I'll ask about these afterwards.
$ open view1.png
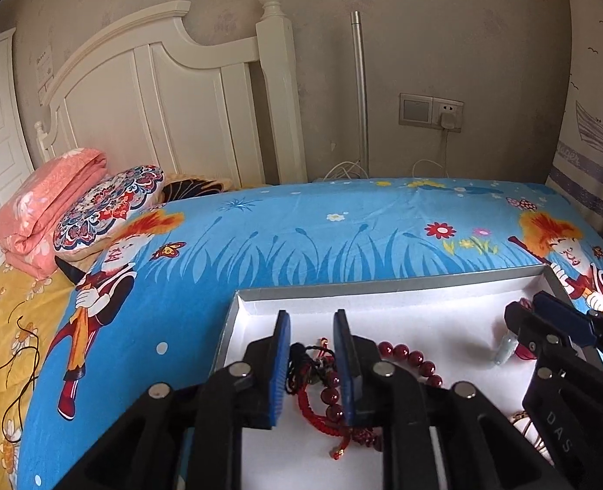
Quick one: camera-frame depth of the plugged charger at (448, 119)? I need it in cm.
Roughly 56.9 centimetres from the viewpoint.

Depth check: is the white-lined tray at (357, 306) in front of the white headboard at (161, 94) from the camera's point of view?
yep

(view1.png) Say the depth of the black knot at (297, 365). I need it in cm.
17.2 centimetres.

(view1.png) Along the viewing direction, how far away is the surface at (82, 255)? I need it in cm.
The camera is 46.6 centimetres from the surface at (82, 255).

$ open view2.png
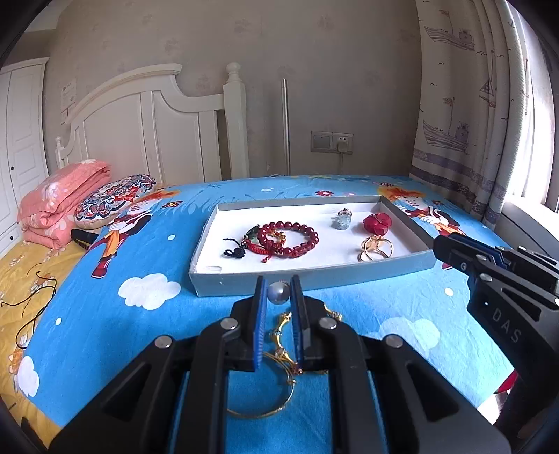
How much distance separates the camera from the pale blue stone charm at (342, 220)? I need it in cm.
It's roughly 31.4 centimetres from the lens.

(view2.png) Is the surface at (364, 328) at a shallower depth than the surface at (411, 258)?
yep

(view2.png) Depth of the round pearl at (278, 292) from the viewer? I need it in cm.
I'd say 11.5 centimetres.

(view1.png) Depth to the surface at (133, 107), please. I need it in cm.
70.0 centimetres.

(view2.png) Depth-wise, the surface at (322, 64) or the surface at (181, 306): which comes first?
Going with the surface at (181, 306).

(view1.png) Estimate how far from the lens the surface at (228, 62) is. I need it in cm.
56.9 centimetres or so.

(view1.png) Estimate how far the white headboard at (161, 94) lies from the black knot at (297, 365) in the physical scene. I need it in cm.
My estimate is 85.9 centimetres.

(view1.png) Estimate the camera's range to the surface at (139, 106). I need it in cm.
Its depth is about 69.6 centimetres.

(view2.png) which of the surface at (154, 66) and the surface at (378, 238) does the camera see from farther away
That's the surface at (154, 66).

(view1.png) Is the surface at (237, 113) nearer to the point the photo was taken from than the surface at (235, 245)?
nope

